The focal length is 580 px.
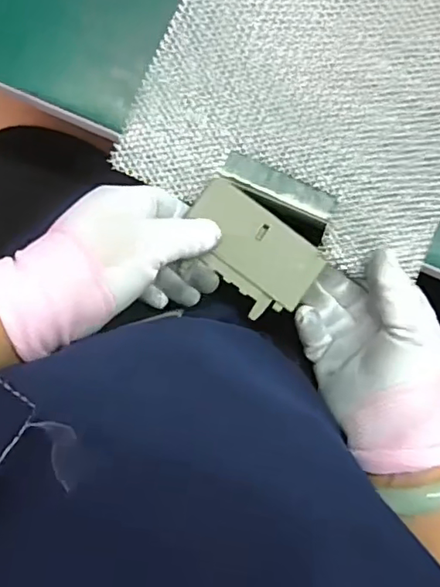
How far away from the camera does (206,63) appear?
34.4 cm

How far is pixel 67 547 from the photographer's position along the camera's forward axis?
0.550ft

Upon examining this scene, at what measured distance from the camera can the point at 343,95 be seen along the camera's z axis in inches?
14.10

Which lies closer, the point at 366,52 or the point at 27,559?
the point at 27,559

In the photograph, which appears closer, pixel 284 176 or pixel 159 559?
pixel 159 559

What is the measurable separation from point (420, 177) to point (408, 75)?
0.211 feet

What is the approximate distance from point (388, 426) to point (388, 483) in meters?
0.034

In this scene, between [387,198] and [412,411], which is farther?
[387,198]

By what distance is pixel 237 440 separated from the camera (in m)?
0.245

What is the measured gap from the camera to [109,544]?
0.173 metres

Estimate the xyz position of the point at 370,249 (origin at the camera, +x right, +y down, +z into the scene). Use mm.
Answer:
(91, -28, 359)

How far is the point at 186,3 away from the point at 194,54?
30 millimetres

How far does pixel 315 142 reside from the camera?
35.8 cm

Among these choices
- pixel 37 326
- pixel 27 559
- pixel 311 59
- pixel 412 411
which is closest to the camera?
pixel 27 559

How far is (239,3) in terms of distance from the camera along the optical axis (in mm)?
344

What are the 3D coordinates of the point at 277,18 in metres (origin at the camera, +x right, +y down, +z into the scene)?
(0.034, -0.169, 0.350)

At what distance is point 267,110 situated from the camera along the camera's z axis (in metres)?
0.353

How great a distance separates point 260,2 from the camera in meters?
0.347

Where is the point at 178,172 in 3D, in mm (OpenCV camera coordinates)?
(-27, -75, 347)

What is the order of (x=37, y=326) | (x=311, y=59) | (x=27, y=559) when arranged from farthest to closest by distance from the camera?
1. (x=311, y=59)
2. (x=37, y=326)
3. (x=27, y=559)

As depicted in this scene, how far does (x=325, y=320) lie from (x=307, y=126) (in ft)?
0.401

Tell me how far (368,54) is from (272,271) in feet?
0.488

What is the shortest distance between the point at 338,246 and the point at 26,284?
0.185 metres
